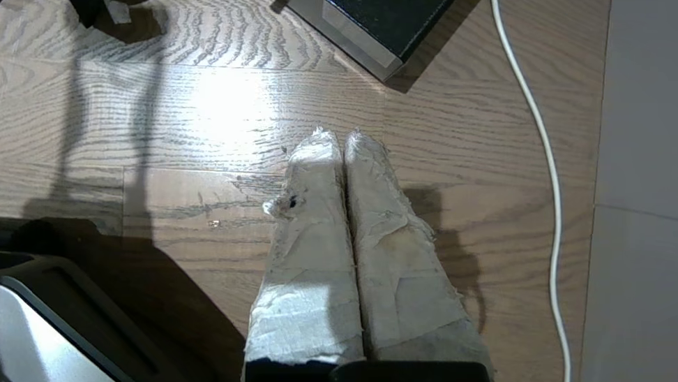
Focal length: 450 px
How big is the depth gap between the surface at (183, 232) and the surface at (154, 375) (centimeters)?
19.0 cm
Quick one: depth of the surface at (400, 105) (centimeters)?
57.4 cm
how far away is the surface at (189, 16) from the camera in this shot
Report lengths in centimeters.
54.4 cm
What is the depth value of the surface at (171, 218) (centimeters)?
56.4 cm
